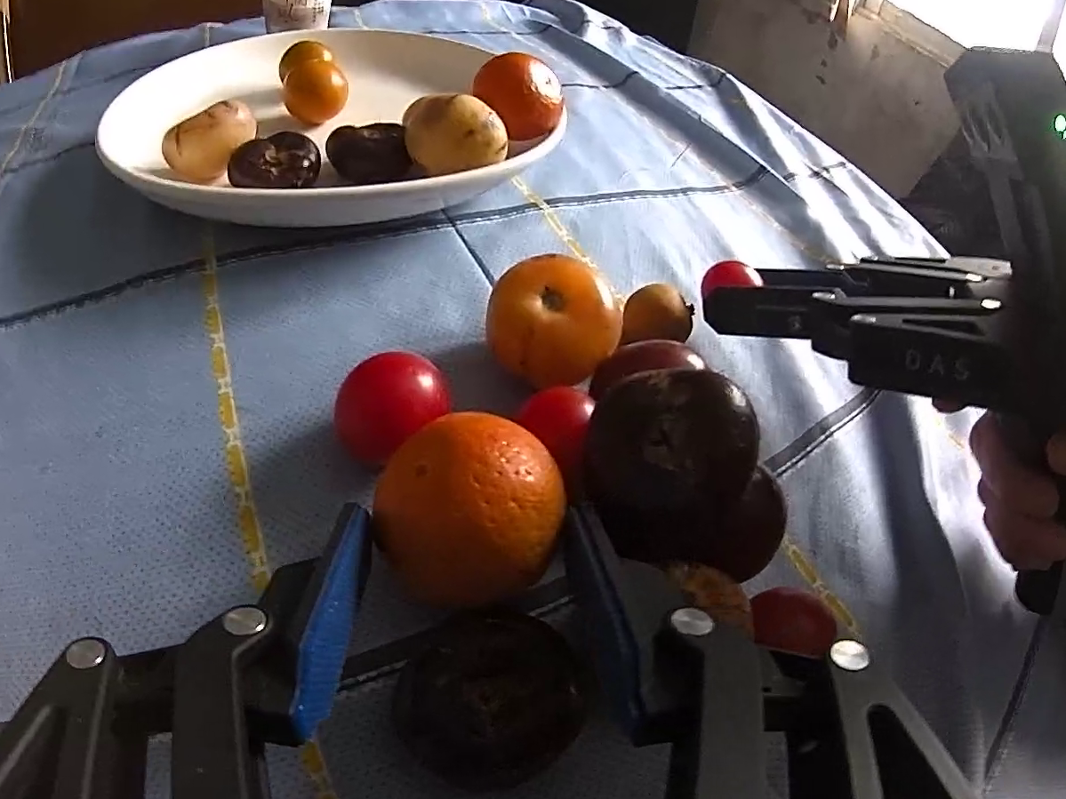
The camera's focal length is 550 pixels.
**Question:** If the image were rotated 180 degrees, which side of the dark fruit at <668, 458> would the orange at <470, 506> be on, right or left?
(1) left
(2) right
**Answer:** 2

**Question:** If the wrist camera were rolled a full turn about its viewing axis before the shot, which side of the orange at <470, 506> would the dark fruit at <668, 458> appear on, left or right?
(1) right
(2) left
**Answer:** 1

